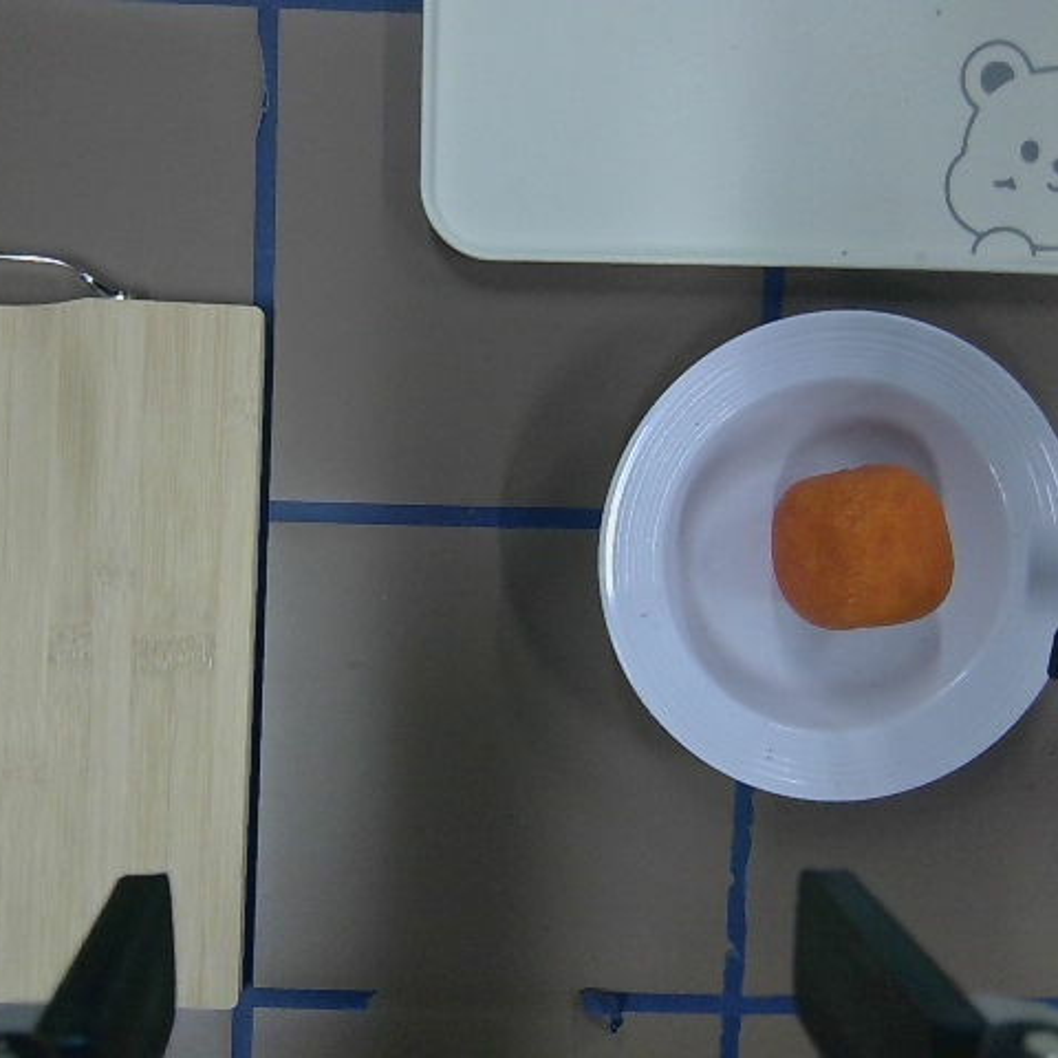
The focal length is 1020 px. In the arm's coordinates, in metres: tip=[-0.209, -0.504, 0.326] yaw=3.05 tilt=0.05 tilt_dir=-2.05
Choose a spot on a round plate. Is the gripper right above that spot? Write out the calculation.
Round plate: at (799, 710)
Where the gripper would land: (409, 612)
Offset right in the image ≈ 0.182 m
Offset up in the image ≈ -0.046 m
Image right, in the arm's axes = (cos(yaw), sin(yaw)) = (cos(3.05), sin(3.05)) = (-0.996, 0.091)
Image up, in the arm's axes = (-sin(yaw), cos(yaw)) = (-0.091, -0.996)
Move = offset right × image right + offset up × image up = 0.182 × (-0.996, 0.091) + (-0.046) × (-0.091, -0.996) = (-0.177, 0.062) m
New position = tip + move = (-0.209, -0.504) + (-0.177, 0.062) = (-0.386, -0.442) m
Distance to move = √((-0.177)² + 0.062²) = 0.188 m
Lined up (within 0.02 m)? 0.188 ≥ 0.02, so no
